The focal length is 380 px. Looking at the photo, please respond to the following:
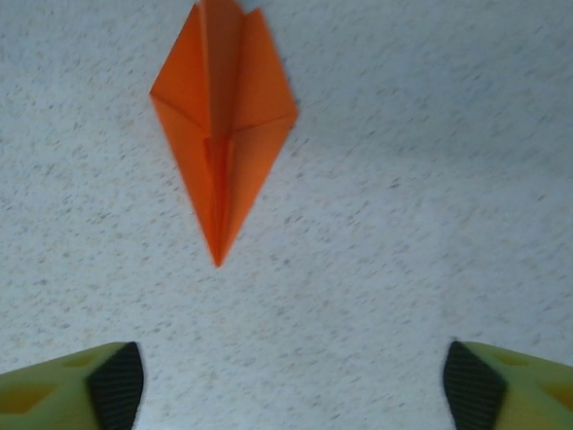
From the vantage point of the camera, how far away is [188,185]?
297mm

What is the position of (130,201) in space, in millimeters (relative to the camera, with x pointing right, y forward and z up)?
(-123, 300, 10)

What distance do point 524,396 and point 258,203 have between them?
245 mm

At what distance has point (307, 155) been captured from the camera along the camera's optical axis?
0.302m

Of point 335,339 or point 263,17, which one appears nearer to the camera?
point 335,339

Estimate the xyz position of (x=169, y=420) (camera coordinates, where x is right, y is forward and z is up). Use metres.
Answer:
(-0.085, 0.275, -0.151)

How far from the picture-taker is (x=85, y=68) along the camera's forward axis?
1.046 ft

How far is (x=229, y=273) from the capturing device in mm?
290

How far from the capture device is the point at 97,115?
312mm

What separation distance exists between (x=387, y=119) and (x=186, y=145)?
6.35 inches

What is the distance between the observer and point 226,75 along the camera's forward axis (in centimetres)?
28.7

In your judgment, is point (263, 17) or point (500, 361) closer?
point (500, 361)

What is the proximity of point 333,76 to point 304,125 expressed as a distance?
0.160 feet

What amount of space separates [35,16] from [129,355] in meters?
0.363

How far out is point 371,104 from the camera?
1.006ft

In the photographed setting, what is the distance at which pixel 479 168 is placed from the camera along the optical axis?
0.296 m

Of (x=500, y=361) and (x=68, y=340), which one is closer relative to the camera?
(x=500, y=361)
